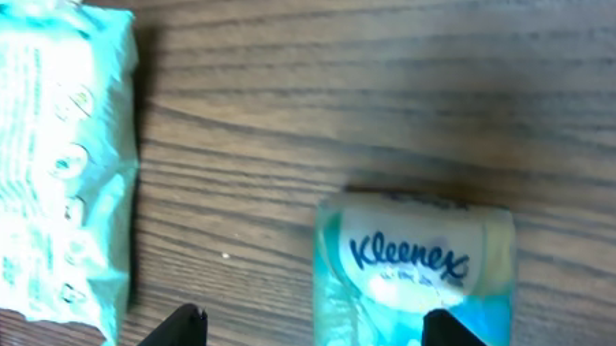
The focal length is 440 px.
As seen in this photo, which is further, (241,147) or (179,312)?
(241,147)

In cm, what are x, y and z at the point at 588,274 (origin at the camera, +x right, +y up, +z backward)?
(8.0, -2.9, -12.2)

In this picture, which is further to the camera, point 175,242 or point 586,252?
point 175,242

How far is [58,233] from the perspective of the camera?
0.507 feet

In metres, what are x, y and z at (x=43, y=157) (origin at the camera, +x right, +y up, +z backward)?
(-0.082, 0.005, -0.140)

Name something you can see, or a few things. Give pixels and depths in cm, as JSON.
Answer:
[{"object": "tissue pack", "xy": [414, 296], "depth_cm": 11.1}]

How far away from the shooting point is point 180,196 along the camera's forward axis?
165 mm

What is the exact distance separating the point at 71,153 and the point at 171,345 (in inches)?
3.56

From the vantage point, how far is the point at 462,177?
0.130 meters

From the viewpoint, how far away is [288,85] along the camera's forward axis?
143mm

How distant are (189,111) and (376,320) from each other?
9.5cm

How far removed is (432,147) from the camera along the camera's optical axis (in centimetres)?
13.1

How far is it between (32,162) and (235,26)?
77 mm

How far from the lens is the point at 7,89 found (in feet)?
0.451

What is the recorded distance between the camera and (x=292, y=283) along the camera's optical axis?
0.508 feet

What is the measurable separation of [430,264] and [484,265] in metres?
0.013

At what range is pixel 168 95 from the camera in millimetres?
159

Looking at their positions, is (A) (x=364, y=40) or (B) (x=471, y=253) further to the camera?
(A) (x=364, y=40)
